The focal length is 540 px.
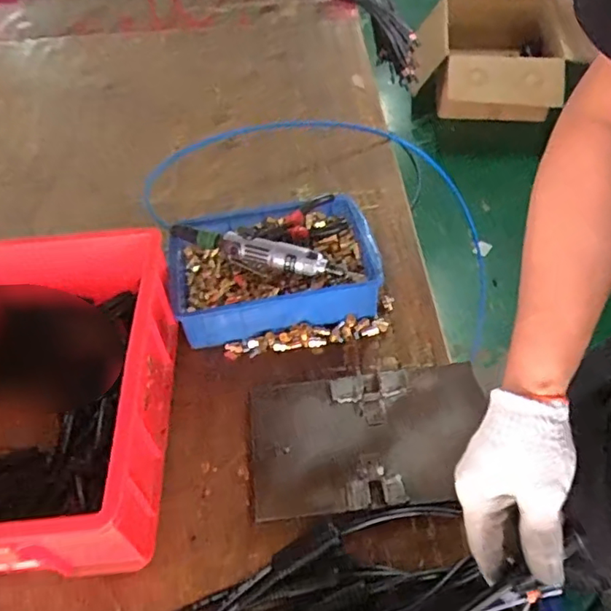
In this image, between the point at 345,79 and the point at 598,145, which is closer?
the point at 598,145

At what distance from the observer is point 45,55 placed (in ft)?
4.795

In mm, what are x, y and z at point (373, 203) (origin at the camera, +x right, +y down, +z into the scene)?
(121, -182, 963)

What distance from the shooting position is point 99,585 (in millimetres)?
572

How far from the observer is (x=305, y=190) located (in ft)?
3.275

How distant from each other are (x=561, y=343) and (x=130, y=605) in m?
0.490

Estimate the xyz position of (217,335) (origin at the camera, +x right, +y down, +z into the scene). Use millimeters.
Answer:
(-122, 41, 752)

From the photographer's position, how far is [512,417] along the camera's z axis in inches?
16.28

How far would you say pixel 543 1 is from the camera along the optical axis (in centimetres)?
229.9

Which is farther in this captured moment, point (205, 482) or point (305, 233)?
point (305, 233)

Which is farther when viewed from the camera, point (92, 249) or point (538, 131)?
point (538, 131)

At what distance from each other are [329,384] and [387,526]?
0.187m

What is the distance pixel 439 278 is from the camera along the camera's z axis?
201.5 cm

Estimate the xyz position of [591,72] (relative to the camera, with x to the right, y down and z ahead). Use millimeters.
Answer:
(225, -183, 426)

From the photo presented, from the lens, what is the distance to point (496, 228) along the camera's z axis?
6.552ft

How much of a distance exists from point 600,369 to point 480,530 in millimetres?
208

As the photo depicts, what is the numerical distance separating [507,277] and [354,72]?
84.9cm

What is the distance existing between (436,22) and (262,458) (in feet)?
7.133

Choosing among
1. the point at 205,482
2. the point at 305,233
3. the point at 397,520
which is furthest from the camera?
the point at 305,233

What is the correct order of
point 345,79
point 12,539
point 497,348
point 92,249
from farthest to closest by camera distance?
point 497,348 > point 345,79 > point 92,249 > point 12,539

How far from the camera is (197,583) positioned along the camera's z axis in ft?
1.864

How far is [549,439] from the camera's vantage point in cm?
39.6

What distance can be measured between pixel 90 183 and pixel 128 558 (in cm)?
76.5
